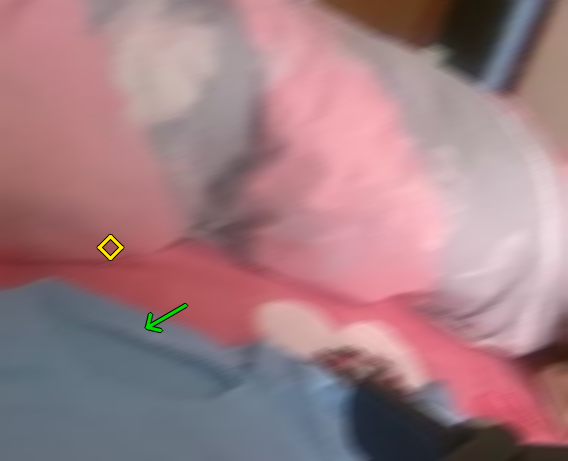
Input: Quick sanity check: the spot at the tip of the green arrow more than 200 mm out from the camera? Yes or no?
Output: yes
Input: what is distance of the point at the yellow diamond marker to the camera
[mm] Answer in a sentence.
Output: The distance between the lens and the point at the yellow diamond marker is 501 mm.
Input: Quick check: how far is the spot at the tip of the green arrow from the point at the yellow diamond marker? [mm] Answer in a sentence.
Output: The vector from the spot at the tip of the green arrow to the point at the yellow diamond marker has a length of 83 mm.
